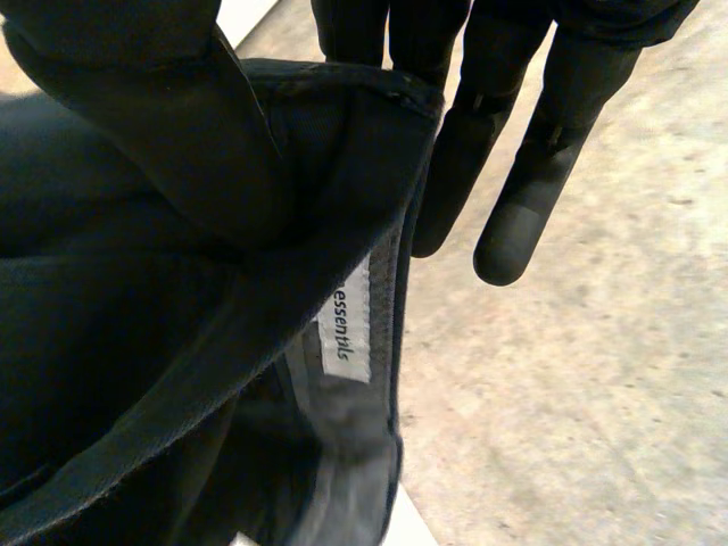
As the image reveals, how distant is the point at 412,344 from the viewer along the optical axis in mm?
738

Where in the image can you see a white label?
(347, 321)

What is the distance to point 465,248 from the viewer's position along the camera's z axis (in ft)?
2.386
